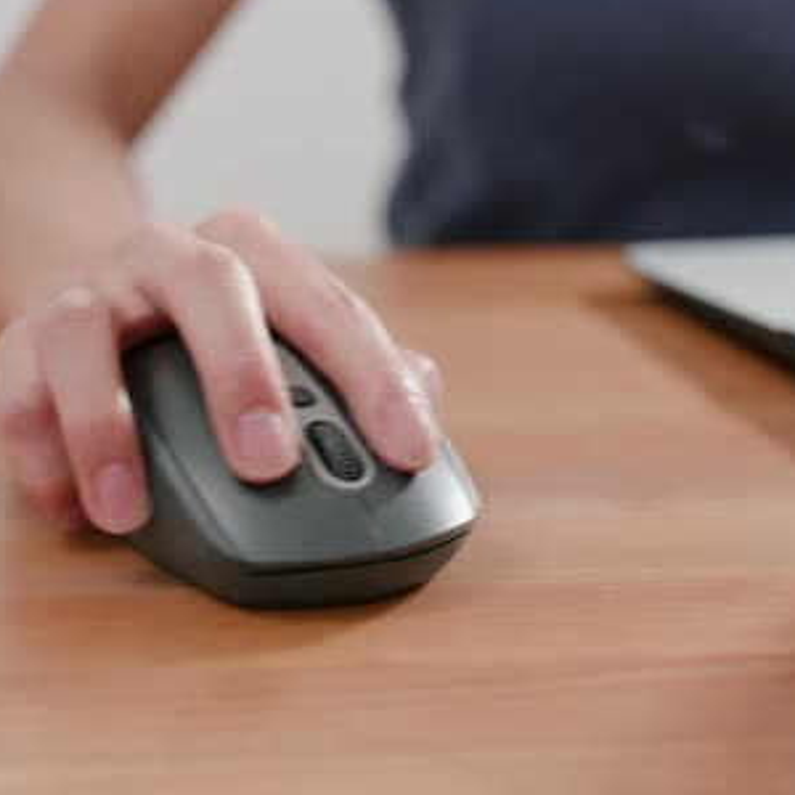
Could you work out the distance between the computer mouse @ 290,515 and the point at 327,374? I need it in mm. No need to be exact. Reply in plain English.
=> approx 48 millimeters
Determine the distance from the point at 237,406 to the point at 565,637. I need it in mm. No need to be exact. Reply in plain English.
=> About 86 millimeters apart.
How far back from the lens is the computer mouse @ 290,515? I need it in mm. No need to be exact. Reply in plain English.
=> 517 millimeters, roughly.
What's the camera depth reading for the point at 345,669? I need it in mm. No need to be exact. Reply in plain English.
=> Close to 495 millimeters.
